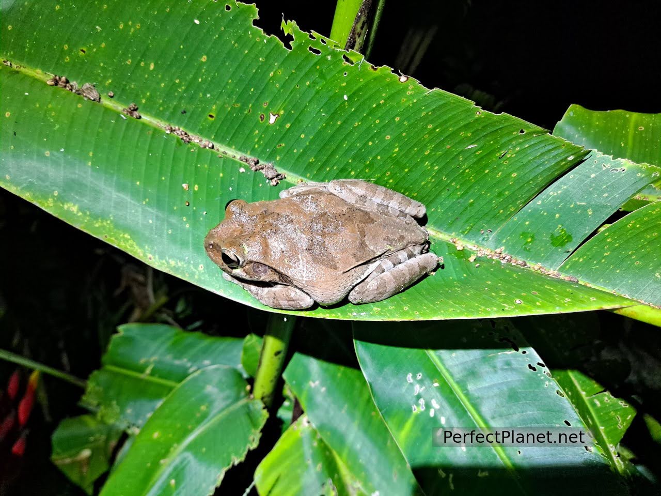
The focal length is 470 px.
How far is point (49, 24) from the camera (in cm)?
11.1
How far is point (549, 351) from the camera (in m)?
0.148
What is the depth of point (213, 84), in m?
0.117
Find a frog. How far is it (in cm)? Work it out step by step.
Position in the image: (323, 244)
Edge pixels: (206, 250), (428, 240)
Size in the image = √((428 - 206)² + (250 - 240)²) = 222 px
Physical size ≈ 6.7 cm
Depth = focal length × physical size / size in the image = 470 × 6.7 / 222 = 14.2 cm
